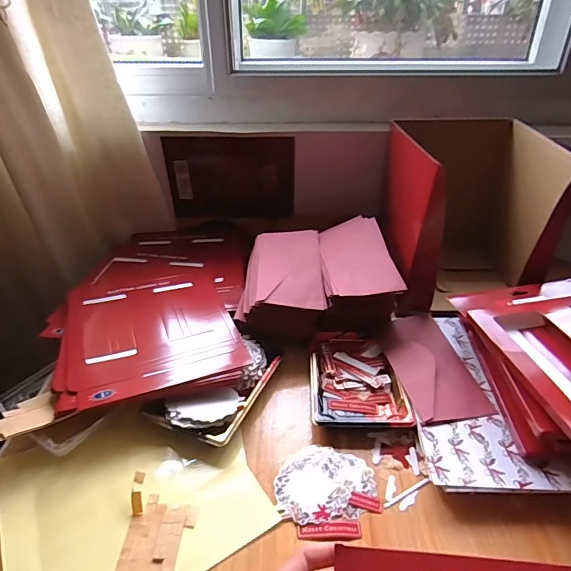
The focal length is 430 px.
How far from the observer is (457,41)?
1.207 meters

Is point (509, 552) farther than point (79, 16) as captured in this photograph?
No

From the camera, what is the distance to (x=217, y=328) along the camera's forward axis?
1.864ft

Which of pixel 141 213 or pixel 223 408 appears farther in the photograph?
pixel 141 213

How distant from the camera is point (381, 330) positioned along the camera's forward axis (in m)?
0.599

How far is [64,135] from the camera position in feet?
2.390

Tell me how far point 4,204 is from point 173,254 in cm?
28.9

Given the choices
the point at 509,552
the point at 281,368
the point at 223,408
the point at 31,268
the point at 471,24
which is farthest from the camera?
the point at 471,24

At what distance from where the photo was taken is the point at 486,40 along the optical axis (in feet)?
3.920

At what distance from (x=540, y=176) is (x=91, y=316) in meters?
0.670

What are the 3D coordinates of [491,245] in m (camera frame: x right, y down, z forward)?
(0.377, -0.072, 0.780)

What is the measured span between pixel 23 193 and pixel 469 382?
28.99 inches

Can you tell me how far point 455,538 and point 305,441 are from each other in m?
0.170

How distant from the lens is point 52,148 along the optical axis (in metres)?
0.708

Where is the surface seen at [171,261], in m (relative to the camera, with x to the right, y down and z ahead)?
(-0.198, -0.042, 0.743)

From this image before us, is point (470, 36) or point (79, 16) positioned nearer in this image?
point (79, 16)

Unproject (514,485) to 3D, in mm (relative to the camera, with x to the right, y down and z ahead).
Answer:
(216, 189, 404)

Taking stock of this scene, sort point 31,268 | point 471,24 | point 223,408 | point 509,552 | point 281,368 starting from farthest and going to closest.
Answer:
point 471,24 > point 31,268 > point 281,368 > point 223,408 > point 509,552

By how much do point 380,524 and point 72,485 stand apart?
30.5cm

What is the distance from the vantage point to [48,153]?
70.5cm

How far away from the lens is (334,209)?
2.674 feet

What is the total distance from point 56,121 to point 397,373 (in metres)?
0.673

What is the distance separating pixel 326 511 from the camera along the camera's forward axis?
0.403 metres
